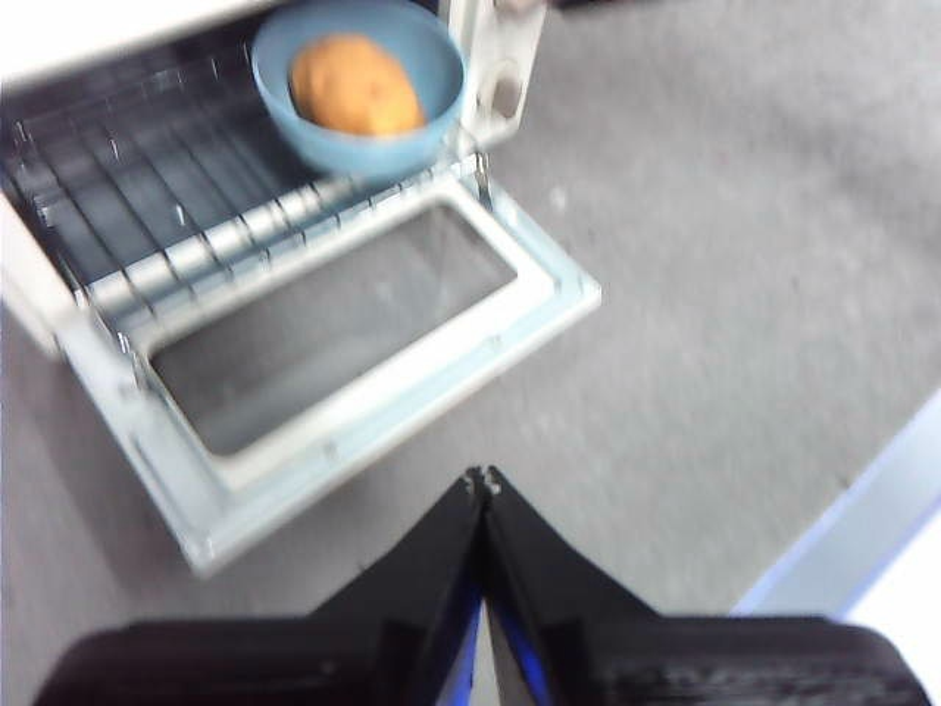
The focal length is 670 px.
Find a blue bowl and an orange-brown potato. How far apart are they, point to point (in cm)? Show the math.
Blue bowl: at (406, 30), depth ≈ 40.6 cm
Orange-brown potato: at (350, 87), depth ≈ 38.9 cm
Offset across the image ≈ 5.1 cm
Depth offset = 40.6 - 38.9 = 1.7 cm
Distance = sqrt(offset across the image^2 + depth offset^2) = sqrt(5.1^2 + 1.7^2) = 5.4 cm
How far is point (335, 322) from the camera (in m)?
0.463
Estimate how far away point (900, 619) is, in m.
0.411
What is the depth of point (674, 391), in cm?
47.0
